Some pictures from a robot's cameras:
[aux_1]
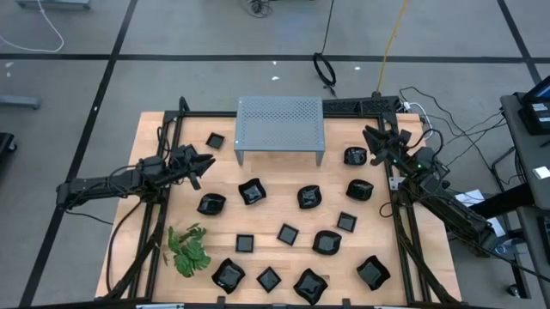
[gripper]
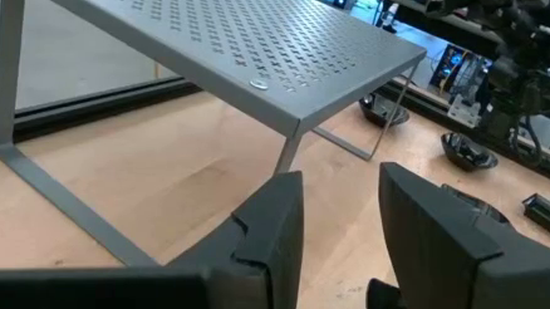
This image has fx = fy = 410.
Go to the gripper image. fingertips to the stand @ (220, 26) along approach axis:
17.1 cm.
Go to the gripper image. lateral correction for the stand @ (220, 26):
Left.
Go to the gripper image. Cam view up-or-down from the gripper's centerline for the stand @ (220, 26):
Up.
